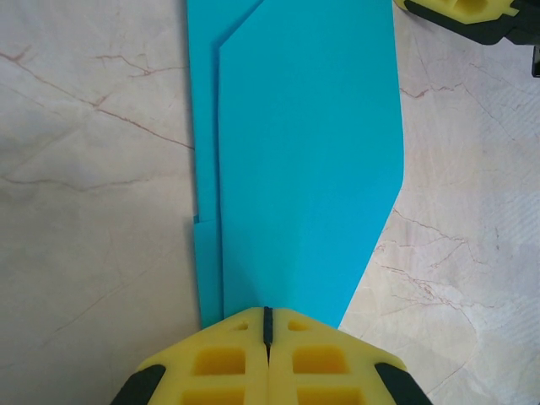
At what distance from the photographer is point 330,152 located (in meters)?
0.107

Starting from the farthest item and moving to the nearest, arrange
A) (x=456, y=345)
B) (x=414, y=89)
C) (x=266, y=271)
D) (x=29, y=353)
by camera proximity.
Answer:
(x=456, y=345)
(x=414, y=89)
(x=266, y=271)
(x=29, y=353)

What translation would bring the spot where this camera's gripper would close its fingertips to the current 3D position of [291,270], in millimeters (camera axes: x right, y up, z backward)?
(7, 15, -6)

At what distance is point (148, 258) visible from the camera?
76mm

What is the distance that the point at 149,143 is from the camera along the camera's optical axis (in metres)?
0.076

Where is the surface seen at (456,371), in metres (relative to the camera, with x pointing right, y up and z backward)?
(0.106, -0.093, -0.180)

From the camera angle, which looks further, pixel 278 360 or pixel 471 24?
pixel 471 24

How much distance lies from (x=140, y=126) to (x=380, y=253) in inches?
4.02

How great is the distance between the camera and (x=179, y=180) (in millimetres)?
80

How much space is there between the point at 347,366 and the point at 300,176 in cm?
5.3

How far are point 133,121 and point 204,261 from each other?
3.7 cm

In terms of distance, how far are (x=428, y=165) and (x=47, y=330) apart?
15.6 centimetres

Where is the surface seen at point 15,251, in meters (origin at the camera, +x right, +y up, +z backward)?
(-0.046, -0.009, -0.061)

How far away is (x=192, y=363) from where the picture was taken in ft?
0.215

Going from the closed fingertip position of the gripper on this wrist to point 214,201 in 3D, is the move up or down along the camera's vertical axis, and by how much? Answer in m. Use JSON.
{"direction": "up", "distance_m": 0.036}

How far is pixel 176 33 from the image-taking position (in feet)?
0.260

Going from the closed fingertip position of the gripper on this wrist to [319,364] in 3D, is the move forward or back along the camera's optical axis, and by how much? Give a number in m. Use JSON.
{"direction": "back", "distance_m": 0.022}

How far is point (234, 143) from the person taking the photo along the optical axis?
8.6 centimetres

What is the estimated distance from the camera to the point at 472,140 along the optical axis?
18.6 centimetres

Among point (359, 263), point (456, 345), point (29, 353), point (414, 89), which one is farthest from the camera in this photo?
point (456, 345)

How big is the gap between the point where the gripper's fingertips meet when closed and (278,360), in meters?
0.030

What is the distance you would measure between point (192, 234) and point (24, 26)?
5.3cm

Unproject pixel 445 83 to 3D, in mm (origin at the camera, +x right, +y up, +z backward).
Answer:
(91, 61, -165)

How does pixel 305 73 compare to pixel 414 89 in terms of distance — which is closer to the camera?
pixel 305 73

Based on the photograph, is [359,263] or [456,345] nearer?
[359,263]

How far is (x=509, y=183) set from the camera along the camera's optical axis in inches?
8.88

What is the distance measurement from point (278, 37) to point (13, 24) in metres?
0.062
